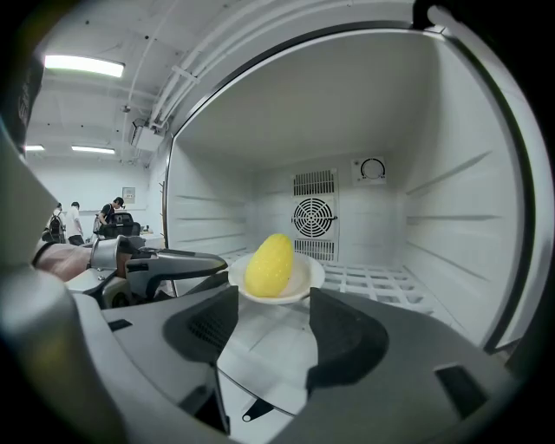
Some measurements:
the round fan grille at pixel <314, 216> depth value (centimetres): 26.5
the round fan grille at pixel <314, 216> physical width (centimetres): 8.2
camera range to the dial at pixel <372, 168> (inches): 8.0
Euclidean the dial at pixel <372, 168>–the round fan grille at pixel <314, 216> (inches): 5.8
